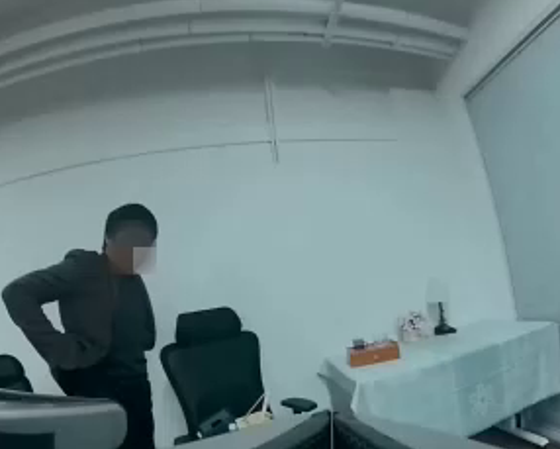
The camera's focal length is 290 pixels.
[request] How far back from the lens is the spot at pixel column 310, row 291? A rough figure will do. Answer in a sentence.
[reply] The spot at pixel column 310, row 291 appears at a camera distance of 1.7 m.
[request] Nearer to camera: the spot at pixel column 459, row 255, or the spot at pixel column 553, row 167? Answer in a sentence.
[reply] The nearer to the camera, of the spot at pixel column 459, row 255 and the spot at pixel column 553, row 167, is the spot at pixel column 553, row 167.
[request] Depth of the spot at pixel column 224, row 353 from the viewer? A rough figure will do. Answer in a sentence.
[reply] The distance between the camera and the spot at pixel column 224, row 353 comes out to 1.4 m.
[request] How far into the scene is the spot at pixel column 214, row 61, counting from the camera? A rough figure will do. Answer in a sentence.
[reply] In this image, the depth of the spot at pixel column 214, row 61 is roughly 2.1 m.
